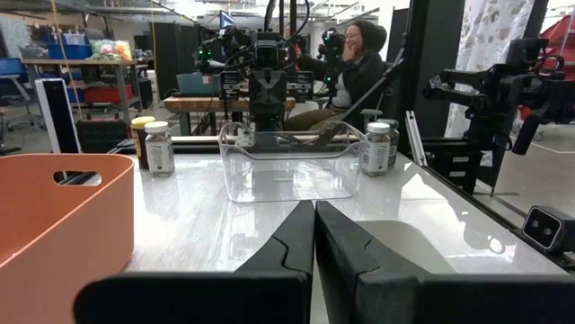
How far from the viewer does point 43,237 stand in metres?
0.219

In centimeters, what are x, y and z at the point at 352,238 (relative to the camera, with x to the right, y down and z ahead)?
(1.6, 1.9, 7.3)

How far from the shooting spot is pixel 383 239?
28.0cm

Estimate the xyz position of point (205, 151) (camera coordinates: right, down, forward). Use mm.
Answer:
(-215, -32, 745)

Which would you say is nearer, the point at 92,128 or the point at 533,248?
the point at 533,248

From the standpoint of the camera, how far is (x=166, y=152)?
59.0 cm

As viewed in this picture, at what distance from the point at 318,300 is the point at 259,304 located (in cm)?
29.1

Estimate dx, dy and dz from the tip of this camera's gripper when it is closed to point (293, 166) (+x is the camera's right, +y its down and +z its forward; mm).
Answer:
(-4, -16, 375)

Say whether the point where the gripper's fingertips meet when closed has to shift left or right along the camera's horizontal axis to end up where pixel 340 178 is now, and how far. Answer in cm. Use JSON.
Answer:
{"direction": "right", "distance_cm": 7.9}

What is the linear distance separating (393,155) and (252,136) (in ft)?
1.099

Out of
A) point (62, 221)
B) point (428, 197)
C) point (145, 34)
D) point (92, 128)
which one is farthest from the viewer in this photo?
point (145, 34)

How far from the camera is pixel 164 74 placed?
4.818 m

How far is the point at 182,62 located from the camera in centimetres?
483.7

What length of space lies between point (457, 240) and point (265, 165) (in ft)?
0.994

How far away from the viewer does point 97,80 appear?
411.5cm

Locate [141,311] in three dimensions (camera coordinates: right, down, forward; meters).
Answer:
(-0.017, 0.017, 0.034)

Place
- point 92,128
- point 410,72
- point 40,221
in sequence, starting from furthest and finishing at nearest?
1. point 92,128
2. point 410,72
3. point 40,221

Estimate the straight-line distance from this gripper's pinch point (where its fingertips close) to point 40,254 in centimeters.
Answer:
23.3

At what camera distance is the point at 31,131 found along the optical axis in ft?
13.098

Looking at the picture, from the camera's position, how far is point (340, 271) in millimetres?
70

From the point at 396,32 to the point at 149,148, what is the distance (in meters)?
3.864

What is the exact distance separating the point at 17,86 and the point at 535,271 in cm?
555.7

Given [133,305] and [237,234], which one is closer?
[133,305]

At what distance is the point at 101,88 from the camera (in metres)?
4.079

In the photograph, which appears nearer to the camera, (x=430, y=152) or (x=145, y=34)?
(x=430, y=152)

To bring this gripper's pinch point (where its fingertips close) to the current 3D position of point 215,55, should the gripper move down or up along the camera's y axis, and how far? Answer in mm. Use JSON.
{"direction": "up", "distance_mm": 230}

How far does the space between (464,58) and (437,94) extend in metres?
2.296
